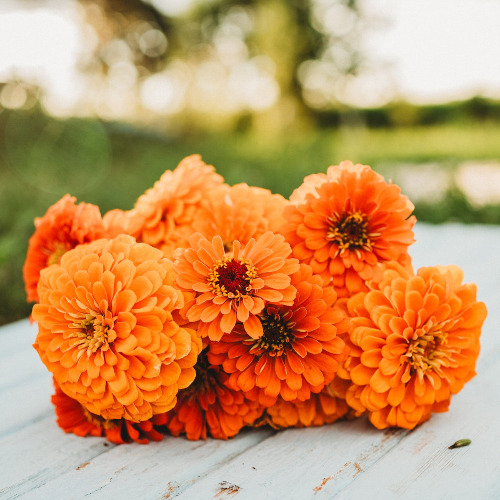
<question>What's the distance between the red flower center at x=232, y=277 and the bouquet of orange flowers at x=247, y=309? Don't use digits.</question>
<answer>two centimetres</answer>
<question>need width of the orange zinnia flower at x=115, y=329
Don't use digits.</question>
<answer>ten centimetres</answer>
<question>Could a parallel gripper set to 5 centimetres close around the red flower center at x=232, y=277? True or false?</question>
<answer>true</answer>
